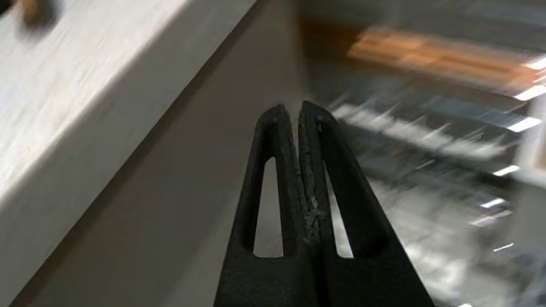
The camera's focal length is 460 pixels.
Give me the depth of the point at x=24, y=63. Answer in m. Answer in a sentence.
Along the camera's viewing axis, the point at x=24, y=63 is 0.200 m out.
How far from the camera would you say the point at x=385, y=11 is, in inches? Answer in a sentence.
Seen from the camera, the point at x=385, y=11 lies at a depth of 25.6 in.
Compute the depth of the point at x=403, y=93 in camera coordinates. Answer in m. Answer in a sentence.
The point at x=403, y=93 lies at roughly 0.588 m from the camera.
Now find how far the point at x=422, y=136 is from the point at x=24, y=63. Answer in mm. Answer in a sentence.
The vector from the point at x=24, y=63 to the point at x=422, y=136 has a length of 475 mm.
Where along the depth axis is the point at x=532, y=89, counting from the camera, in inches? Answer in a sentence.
The camera is separated from the point at x=532, y=89 by 19.4 in.
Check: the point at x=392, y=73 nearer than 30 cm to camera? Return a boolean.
false
